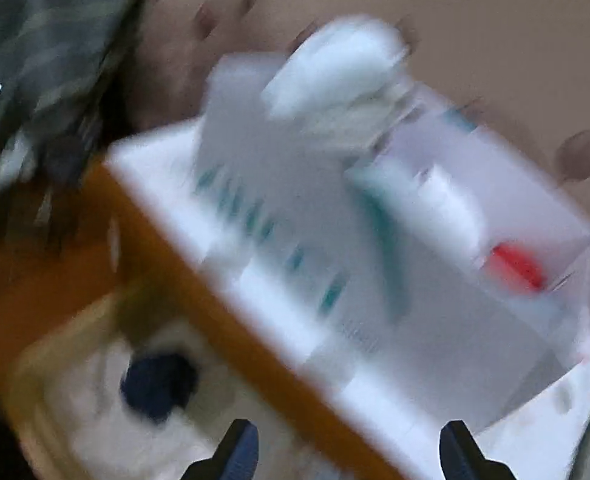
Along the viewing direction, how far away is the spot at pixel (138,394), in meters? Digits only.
0.353

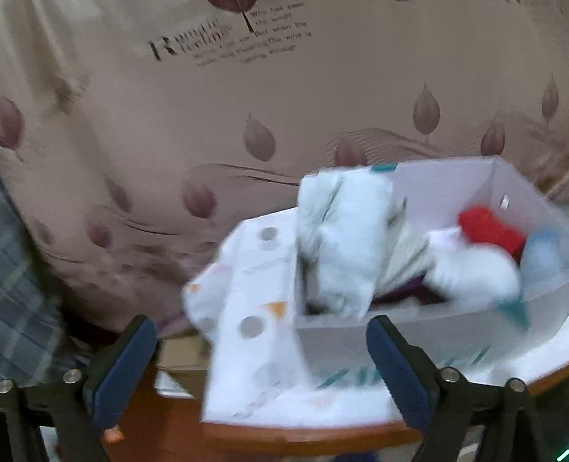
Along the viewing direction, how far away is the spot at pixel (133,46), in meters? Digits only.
0.320

